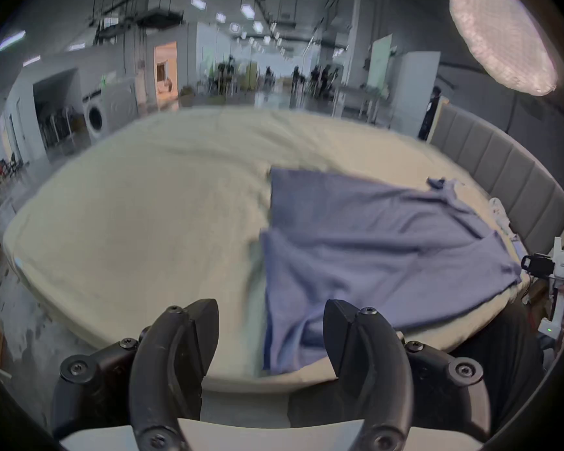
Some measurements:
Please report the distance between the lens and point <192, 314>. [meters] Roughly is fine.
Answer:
From the viewpoint of this photo, point <192, 314> is 0.07 m away.
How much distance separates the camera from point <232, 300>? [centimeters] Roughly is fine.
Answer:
In camera coordinates, point <232, 300> has a depth of 17 cm.
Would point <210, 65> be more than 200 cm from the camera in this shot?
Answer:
yes
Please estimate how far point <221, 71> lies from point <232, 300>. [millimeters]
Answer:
The distance from point <221, 71> to point <232, 300> is 6872 mm.
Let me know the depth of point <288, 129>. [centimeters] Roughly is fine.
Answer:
Looking through the camera, point <288, 129> is about 57 cm away.
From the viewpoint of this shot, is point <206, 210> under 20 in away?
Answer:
yes
